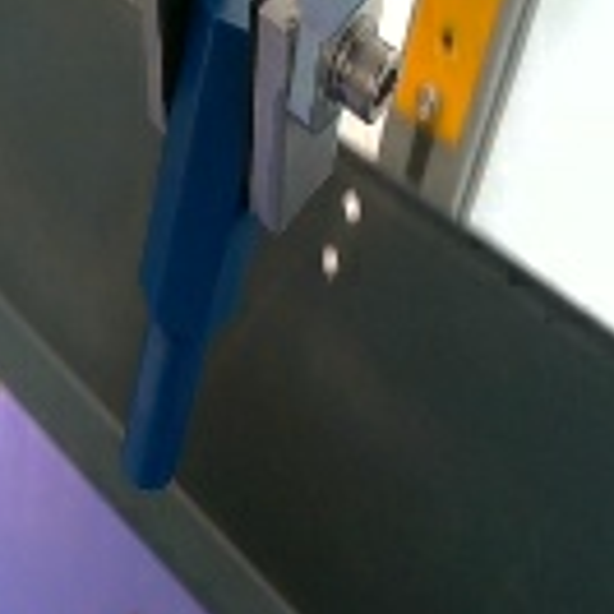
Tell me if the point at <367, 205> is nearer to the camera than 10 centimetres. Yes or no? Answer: no
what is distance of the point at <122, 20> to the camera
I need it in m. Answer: 0.328 metres
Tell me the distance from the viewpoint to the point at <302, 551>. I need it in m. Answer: 0.323 metres
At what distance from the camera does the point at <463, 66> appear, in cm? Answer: 30.3 centimetres
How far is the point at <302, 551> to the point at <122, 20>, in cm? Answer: 20.1 centimetres
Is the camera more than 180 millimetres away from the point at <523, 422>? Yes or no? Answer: yes
